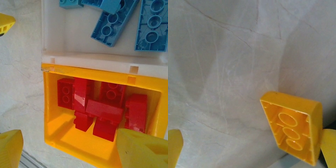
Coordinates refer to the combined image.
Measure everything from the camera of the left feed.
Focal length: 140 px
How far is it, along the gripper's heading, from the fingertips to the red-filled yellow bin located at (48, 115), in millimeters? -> 122 millimeters.
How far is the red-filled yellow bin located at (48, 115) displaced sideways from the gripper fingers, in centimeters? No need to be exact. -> Left by 3 centimeters.
